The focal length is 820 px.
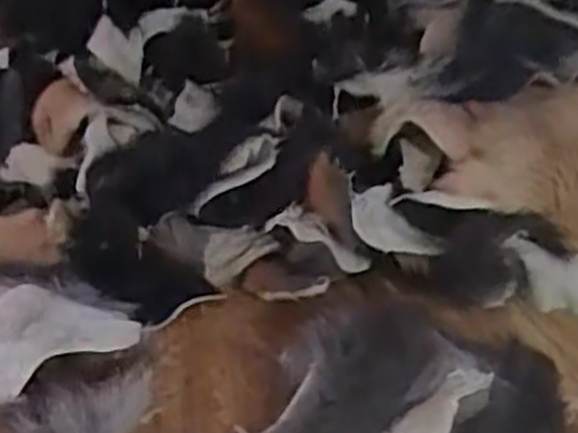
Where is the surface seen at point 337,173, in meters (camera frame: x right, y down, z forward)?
(0.030, -0.027, 0.512)

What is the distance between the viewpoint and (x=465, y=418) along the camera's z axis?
1.318ft

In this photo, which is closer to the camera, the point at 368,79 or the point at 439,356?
the point at 439,356

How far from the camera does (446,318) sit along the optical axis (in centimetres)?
50.6

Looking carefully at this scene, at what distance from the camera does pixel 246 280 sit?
1.742 ft

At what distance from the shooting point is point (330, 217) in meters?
0.535

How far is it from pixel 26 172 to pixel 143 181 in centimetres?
16.3

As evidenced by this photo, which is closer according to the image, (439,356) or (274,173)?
(439,356)

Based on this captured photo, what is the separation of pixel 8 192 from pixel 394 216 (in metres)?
0.326

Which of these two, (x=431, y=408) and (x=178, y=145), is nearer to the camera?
(x=431, y=408)

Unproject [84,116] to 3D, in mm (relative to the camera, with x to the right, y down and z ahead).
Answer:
(-152, -75, 613)

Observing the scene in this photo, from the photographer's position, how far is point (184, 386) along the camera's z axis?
464 mm

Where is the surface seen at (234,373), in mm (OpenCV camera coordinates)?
(-31, 89, 469)

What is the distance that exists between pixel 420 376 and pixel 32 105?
39.9 centimetres

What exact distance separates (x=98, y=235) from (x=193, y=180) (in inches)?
2.81

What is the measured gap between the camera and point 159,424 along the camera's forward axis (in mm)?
441

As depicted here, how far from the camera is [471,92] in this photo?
21.87 inches

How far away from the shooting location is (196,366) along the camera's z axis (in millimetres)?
481

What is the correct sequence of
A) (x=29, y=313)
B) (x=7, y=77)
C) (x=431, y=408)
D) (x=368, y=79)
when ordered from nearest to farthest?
(x=431, y=408), (x=29, y=313), (x=368, y=79), (x=7, y=77)

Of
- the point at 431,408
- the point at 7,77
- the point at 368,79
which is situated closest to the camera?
the point at 431,408

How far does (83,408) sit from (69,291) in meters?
0.088

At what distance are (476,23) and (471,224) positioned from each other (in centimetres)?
20.1

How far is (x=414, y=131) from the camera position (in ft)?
1.845
